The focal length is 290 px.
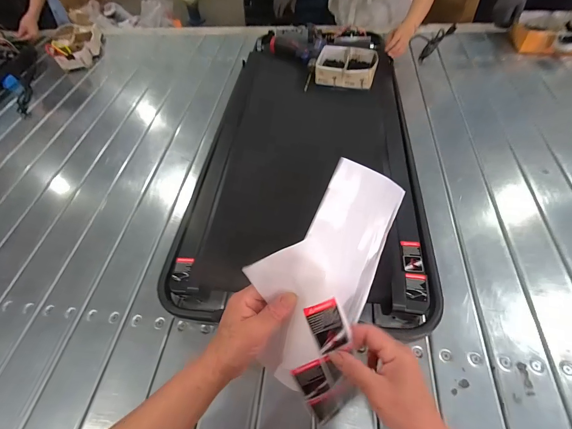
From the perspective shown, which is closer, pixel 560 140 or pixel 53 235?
pixel 53 235

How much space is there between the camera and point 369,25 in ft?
4.285

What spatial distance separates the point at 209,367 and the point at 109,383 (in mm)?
401

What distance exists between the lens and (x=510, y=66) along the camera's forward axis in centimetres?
107.6

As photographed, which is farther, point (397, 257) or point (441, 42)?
point (441, 42)

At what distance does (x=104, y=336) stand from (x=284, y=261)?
1.678ft

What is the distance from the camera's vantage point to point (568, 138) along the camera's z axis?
2.693 feet

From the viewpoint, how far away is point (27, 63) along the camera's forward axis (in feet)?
4.320

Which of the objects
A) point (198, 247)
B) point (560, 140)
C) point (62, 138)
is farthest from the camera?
point (62, 138)

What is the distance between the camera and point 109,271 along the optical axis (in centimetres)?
68.6

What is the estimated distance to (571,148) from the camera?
809 millimetres

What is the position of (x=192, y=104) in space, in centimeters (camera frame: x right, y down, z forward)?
(-34.4, -40.3, 106.2)

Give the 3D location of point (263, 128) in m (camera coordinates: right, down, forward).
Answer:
(-0.061, -0.233, 0.780)

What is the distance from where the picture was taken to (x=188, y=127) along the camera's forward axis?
97.3 cm

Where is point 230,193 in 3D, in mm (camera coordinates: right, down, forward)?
(-138, -52, 720)

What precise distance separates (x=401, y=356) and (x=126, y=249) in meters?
0.665

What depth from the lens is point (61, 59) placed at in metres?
1.222

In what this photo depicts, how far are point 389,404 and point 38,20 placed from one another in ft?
7.024

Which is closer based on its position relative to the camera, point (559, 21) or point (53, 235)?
point (53, 235)

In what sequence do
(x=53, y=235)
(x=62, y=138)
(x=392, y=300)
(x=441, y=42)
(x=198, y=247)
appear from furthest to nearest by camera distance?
1. (x=441, y=42)
2. (x=62, y=138)
3. (x=53, y=235)
4. (x=198, y=247)
5. (x=392, y=300)

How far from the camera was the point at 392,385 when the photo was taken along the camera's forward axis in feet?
0.892

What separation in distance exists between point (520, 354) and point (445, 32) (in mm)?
1282

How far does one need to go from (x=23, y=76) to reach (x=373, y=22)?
1.575m
